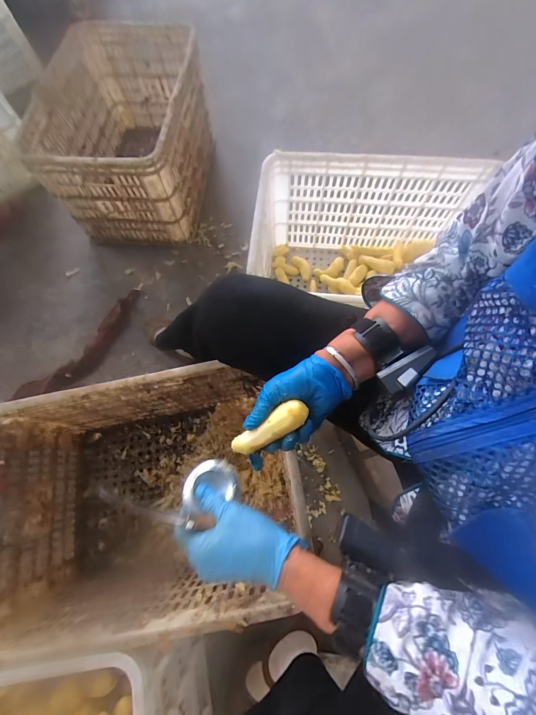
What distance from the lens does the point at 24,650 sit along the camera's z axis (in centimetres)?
38.1

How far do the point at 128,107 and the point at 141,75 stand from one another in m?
0.114

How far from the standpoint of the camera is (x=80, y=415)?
59.6 cm

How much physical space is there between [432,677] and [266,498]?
0.463 metres

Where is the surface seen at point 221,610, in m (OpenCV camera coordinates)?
(-0.062, 0.338, 0.394)

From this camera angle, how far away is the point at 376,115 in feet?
3.811

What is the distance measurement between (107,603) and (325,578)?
0.449m

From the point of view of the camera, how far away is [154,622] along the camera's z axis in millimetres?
398

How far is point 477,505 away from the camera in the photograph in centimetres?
23.2

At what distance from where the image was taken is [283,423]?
1.078 ft

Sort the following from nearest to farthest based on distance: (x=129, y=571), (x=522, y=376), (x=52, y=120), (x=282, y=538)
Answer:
1. (x=522, y=376)
2. (x=282, y=538)
3. (x=129, y=571)
4. (x=52, y=120)

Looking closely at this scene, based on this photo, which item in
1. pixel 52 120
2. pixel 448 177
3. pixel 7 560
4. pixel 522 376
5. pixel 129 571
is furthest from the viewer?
pixel 52 120

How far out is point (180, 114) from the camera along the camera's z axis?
2.406 ft

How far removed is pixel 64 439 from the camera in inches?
27.18

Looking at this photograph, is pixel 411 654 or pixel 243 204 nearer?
pixel 411 654

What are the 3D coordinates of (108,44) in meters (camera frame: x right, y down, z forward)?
(-0.444, -0.874, 0.825)

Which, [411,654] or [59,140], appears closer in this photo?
[411,654]

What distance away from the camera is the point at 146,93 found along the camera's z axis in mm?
976

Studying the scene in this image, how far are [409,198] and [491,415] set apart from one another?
2.211 feet

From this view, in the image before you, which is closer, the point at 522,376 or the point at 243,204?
the point at 522,376

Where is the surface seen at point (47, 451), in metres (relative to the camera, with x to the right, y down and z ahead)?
(-0.455, 0.193, 0.609)

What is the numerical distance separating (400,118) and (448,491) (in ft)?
4.722

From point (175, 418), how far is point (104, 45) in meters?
1.060
